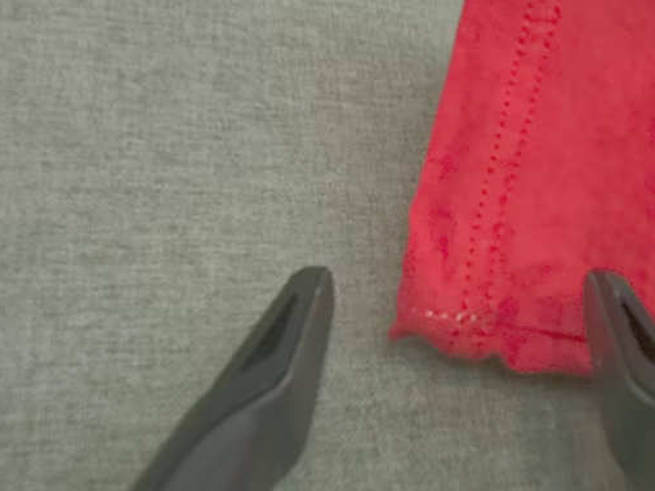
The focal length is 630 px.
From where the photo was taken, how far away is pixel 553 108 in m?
0.107

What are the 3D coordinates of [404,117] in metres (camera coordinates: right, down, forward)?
(0.018, -0.030, 0.148)

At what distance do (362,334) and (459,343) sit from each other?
0.82 inches

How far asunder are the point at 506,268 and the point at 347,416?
38 mm

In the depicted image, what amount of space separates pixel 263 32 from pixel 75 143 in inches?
2.02

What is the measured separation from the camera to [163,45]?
5.76 inches

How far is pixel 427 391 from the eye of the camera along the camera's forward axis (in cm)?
11.6

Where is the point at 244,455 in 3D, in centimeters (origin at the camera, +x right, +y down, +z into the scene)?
(-0.9, 2.4, 7.4)

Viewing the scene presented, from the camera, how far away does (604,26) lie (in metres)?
0.107

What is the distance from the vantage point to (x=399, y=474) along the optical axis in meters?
0.108

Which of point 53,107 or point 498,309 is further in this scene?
point 53,107

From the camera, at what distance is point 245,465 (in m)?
0.073

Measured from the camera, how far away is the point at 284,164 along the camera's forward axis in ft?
0.445

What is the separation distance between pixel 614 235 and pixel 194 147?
0.084m

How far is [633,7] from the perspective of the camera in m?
0.107

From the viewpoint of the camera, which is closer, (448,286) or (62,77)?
(448,286)

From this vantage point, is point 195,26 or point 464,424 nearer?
point 464,424

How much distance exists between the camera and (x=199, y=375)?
11.1cm

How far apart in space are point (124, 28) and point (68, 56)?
14 millimetres

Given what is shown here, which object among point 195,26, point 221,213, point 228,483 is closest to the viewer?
point 228,483

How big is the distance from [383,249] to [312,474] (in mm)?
46

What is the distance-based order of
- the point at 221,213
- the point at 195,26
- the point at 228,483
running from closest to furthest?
the point at 228,483 → the point at 221,213 → the point at 195,26

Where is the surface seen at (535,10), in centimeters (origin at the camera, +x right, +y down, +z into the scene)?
(3.7, -4.2, 10.8)
